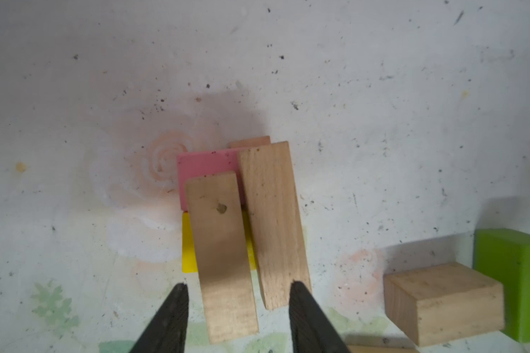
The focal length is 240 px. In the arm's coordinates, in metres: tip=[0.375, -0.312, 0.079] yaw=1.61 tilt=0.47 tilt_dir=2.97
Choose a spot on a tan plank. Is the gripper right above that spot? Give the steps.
Tan plank: at (211, 192)
Spot straight below the gripper: (233, 272)
Error right in the image ≈ -0.011 m
Error up in the image ≈ 0.036 m
Image right, in the arm's axes = (cos(yaw), sin(yaw)) = (cos(1.61), sin(1.61)) = (-0.039, 0.999)
Image up, in the arm's axes = (-sin(yaw), cos(yaw)) = (-0.999, -0.039)
Move = error right · image right + error up · image up = -0.011 · (-0.039, 0.999) + 0.036 · (-0.999, -0.039) = (-0.036, -0.012) m
Goal = tip + move = (0.375, -0.312) + (-0.036, -0.012) = (0.339, -0.324) m
Length of the move = √((-0.036)² + (-0.012)²) = 0.038 m
Lined up (within 0.02 m)? 0.038 ≥ 0.02, so no
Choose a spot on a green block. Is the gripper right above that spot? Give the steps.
Green block: at (520, 259)
Spot straight below the gripper: (233, 272)
Error right in the image ≈ 0.185 m
Error up in the image ≈ -0.008 m, ignoring height (the point only appears above the landing spot because of the viewpoint)
Image right, in the arm's axes = (cos(yaw), sin(yaw)) = (cos(1.61), sin(1.61)) = (-0.039, 0.999)
Image up, in the arm's axes = (-sin(yaw), cos(yaw)) = (-0.999, -0.039)
Move = error right · image right + error up · image up = 0.185 · (-0.039, 0.999) + (-0.008) · (-0.999, -0.039) = (0.001, 0.185) m
Goal = tip + move = (0.375, -0.312) + (0.001, 0.185) = (0.376, -0.127) m
Length of the move = √(0.001² + 0.185²) = 0.185 m
Lined up (within 0.02 m)? 0.185 ≥ 0.02, so no
